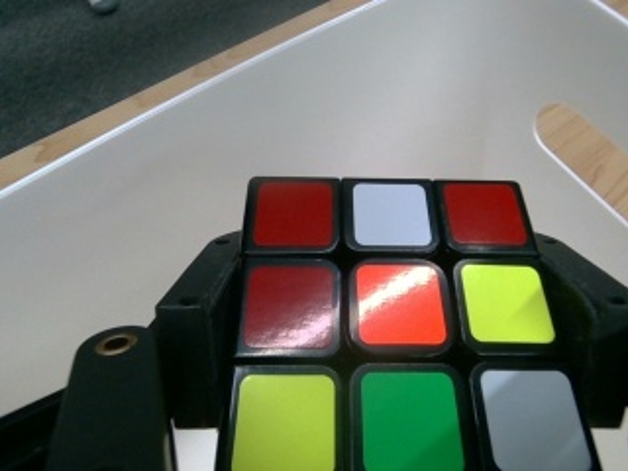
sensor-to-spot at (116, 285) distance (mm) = 165
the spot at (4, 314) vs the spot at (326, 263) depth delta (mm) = 54
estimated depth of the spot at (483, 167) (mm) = 224
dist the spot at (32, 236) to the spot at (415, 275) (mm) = 109
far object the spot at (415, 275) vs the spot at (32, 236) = spot at (32, 236)
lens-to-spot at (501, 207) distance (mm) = 92
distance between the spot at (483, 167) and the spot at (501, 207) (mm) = 145
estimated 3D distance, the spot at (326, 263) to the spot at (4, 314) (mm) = 115
